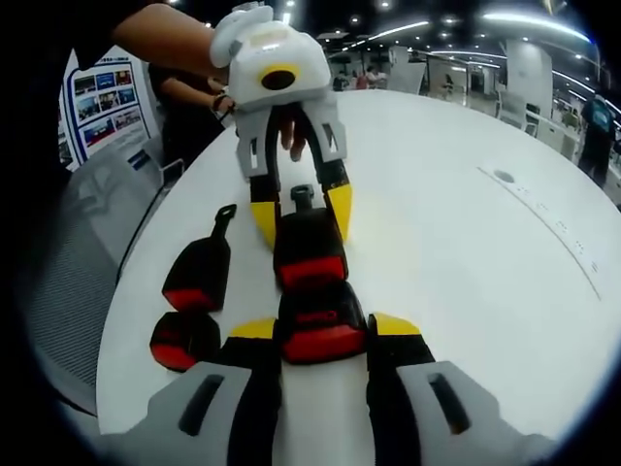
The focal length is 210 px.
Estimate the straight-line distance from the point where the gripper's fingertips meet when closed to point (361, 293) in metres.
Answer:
0.04

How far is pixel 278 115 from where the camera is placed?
0.525ft

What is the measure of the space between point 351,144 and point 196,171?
14.92 inches

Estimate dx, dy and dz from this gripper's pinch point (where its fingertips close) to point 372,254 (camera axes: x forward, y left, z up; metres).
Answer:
(0.037, -0.042, 0.042)

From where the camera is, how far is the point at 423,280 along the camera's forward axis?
13.4 centimetres

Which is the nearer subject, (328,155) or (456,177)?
(328,155)

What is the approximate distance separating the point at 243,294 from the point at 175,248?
13.7cm

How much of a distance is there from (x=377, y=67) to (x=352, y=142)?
5941mm

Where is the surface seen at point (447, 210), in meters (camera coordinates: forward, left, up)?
(0.187, -0.141, 0.021)

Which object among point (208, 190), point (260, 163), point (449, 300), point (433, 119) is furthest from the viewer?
point (433, 119)

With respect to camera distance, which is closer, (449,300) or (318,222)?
(449,300)

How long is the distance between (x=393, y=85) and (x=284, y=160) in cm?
141.2

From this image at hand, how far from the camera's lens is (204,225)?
0.782 ft

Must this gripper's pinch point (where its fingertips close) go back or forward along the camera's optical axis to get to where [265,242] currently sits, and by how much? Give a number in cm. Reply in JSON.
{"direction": "forward", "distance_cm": 7.0}

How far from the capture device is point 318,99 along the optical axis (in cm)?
14.6

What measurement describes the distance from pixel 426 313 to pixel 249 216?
0.679 ft

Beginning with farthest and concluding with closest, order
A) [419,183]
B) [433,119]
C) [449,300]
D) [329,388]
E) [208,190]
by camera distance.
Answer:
[433,119] → [208,190] → [419,183] → [449,300] → [329,388]

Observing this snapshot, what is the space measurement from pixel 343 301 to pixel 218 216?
0.20 metres

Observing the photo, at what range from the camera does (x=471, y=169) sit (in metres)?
0.25

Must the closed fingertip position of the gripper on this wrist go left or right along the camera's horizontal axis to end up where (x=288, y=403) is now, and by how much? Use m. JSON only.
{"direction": "left", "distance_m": 0.020}

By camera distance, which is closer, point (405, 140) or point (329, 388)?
point (329, 388)

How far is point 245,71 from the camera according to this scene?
0.10 metres

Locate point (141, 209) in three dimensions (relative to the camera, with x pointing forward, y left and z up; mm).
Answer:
(290, 341, 41)

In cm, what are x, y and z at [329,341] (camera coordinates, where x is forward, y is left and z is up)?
(9.5, -0.7, -5.8)

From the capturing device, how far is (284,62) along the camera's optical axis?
98mm

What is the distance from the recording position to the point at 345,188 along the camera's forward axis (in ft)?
0.55

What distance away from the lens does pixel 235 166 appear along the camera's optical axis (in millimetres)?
388
